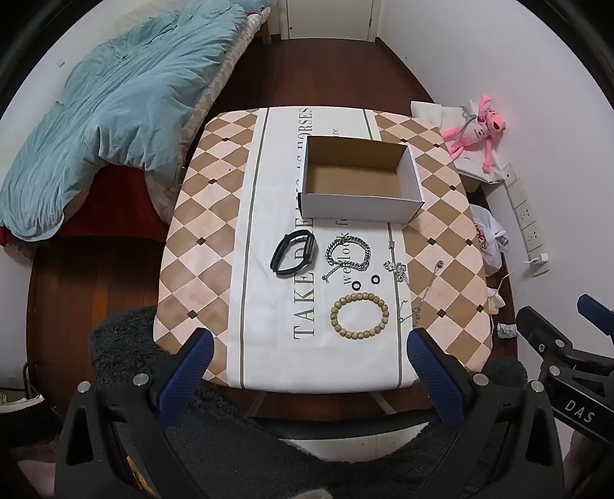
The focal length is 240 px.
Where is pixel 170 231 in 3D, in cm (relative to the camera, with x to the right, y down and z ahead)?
(-24.7, -5.3, 36.6)

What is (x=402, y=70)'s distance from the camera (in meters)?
1.283

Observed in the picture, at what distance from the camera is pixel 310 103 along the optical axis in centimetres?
111.0

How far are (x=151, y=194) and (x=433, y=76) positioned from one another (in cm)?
157.0

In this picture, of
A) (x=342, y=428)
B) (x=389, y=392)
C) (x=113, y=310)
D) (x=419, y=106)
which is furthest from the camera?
(x=419, y=106)

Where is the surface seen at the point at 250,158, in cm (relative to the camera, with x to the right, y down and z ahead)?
(-11.3, -19.7, 41.4)

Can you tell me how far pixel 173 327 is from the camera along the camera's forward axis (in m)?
0.312

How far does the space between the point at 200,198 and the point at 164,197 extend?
0.552ft

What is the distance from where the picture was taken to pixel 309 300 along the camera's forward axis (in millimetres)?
329

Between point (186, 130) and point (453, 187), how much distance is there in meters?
0.639

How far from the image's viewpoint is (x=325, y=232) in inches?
14.29

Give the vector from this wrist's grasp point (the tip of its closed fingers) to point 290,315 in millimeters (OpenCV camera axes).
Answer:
(-26, 41, 192)

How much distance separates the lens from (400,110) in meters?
1.114

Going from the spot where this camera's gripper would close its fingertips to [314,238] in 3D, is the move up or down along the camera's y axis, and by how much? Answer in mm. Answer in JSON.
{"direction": "up", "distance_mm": 66}

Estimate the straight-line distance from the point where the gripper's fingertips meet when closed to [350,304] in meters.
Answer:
0.207

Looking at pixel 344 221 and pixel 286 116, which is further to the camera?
pixel 286 116

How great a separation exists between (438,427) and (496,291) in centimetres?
63.5

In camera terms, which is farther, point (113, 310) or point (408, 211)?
point (113, 310)

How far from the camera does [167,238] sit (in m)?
0.360

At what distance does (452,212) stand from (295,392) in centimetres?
40.5

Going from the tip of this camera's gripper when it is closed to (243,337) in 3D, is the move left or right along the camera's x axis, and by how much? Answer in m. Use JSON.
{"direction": "left", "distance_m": 0.093}

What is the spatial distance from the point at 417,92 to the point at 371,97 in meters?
0.403

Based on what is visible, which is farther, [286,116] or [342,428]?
[286,116]

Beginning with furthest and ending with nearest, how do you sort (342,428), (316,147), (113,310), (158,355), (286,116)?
(113,310) → (286,116) → (316,147) → (342,428) → (158,355)

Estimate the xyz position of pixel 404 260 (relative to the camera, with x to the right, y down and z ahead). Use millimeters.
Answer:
(150, -1, 348)

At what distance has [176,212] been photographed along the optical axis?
1.241 feet

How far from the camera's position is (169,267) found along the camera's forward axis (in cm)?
34.3
